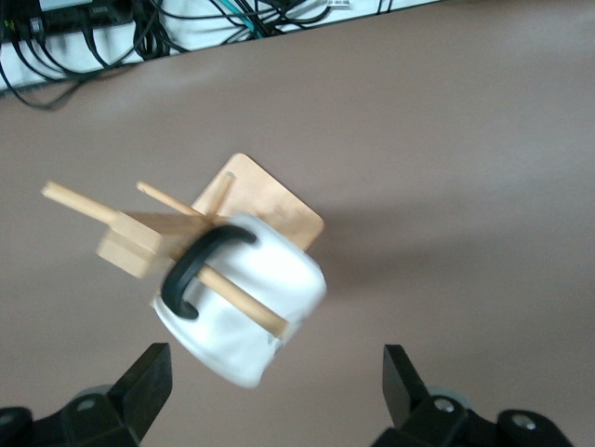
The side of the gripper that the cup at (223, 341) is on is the left.
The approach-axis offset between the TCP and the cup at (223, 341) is 5.3 centimeters.
